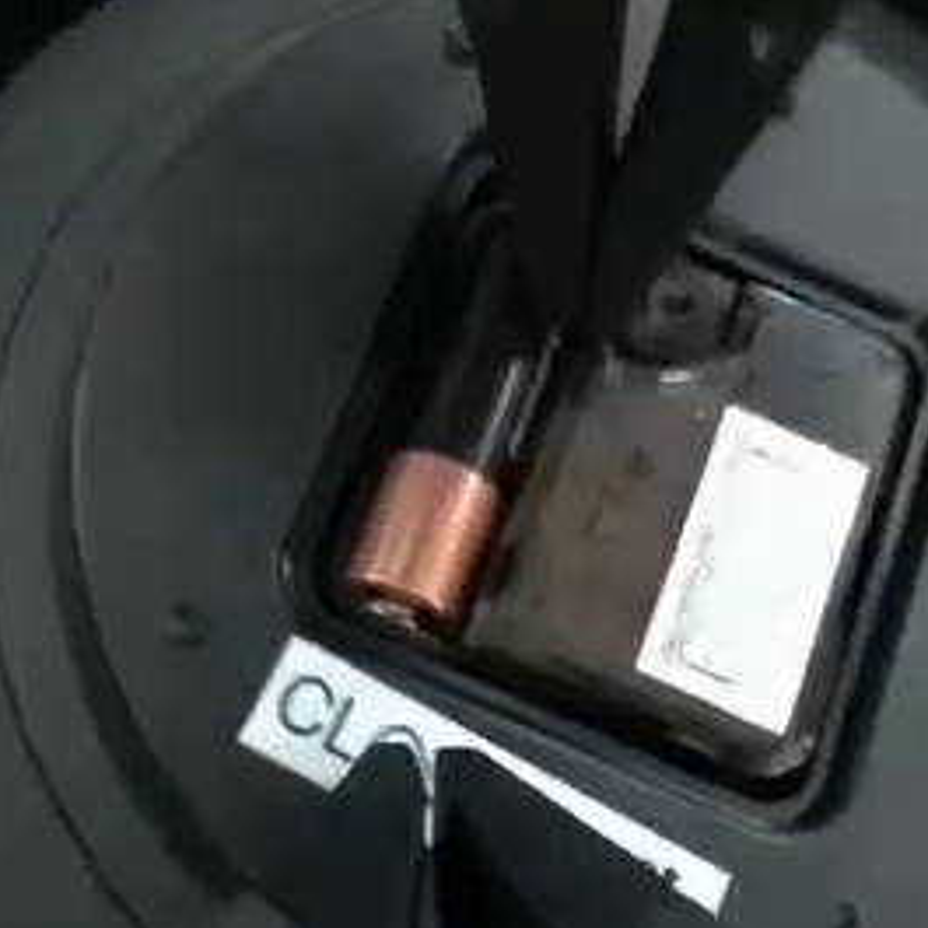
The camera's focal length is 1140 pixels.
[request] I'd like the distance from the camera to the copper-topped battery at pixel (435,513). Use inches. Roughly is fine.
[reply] around 6 in
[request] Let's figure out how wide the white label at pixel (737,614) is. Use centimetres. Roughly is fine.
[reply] around 2 cm
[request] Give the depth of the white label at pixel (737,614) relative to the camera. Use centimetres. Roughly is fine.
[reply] around 16 cm
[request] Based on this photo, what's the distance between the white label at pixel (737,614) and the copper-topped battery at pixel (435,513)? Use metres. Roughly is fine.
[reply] around 0.04 m
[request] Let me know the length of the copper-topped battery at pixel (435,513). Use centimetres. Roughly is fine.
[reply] around 4 cm
